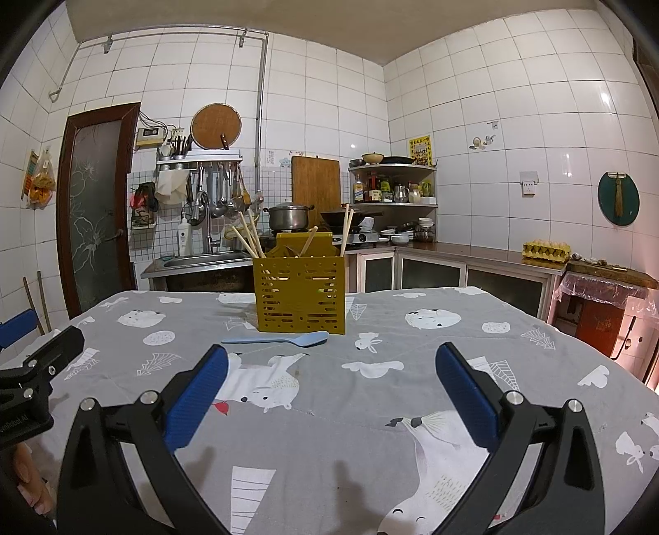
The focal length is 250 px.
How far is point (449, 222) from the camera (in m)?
1.879
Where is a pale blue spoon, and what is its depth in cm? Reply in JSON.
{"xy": [305, 340], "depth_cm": 37.7}
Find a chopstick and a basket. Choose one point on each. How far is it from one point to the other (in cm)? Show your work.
Chopstick: pixel (248, 247), depth ≈ 39.2 cm
Basket: pixel (300, 294), depth ≈ 40.7 cm
Gap across the image ≈ 11.3 cm
Depth gap = 40.7 - 39.2 = 1.5 cm
Distance = √(gap across the image² + depth gap²) = √(11.3² + 1.5²) = 11.4 cm
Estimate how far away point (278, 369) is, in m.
0.302
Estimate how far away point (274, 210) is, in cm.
146.0
